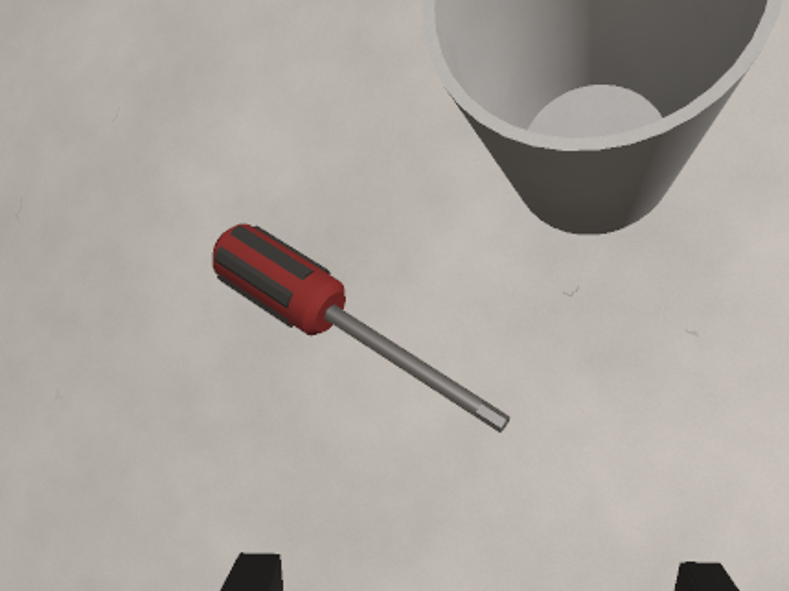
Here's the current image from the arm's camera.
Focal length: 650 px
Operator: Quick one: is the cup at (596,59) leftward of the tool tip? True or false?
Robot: false
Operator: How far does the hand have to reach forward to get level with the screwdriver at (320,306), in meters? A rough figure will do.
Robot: Estimated 0.11 m.
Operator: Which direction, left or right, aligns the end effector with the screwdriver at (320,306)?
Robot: Looks like left.
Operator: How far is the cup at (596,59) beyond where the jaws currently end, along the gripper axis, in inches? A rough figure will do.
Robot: 5 in ahead.
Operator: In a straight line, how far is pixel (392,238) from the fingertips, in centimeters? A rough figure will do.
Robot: That's about 15 cm.
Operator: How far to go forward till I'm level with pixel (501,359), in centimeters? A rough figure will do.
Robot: 11 cm or so.
